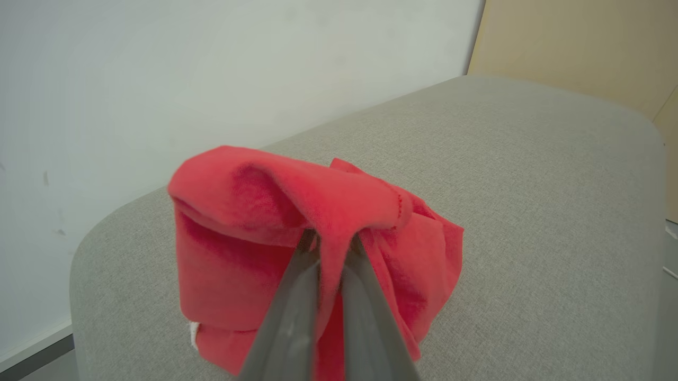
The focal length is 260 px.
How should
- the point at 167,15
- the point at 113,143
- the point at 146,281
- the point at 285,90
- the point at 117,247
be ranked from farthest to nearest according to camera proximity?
the point at 285,90
the point at 113,143
the point at 167,15
the point at 117,247
the point at 146,281

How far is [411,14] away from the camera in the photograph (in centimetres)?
58.9

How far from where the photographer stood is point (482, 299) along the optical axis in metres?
0.174

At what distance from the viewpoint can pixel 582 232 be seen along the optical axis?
21.5cm

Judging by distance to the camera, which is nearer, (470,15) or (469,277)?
(469,277)

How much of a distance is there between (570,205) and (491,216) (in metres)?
0.087

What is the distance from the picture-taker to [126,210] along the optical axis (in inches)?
10.51

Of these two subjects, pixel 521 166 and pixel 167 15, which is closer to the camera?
pixel 521 166

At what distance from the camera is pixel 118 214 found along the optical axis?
10.48 inches

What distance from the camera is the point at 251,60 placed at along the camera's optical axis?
0.438 m

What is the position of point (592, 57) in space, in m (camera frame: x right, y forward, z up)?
(0.592, 0.553, 0.355)

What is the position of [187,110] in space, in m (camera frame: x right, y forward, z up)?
(-0.252, 0.418, 0.165)

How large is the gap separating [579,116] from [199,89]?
60.1 cm

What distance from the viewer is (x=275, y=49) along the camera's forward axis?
45.4cm

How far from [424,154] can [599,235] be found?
0.181 metres

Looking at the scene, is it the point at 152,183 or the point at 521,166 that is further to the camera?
the point at 152,183

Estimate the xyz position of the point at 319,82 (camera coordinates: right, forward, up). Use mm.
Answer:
(-42, 540, 270)

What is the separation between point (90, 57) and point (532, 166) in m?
0.566

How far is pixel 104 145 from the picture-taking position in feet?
1.217

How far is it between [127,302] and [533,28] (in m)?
0.926

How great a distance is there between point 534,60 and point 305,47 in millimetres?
584

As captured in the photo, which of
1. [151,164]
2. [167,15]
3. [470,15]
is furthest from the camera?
[470,15]

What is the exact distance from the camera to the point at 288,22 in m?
0.442
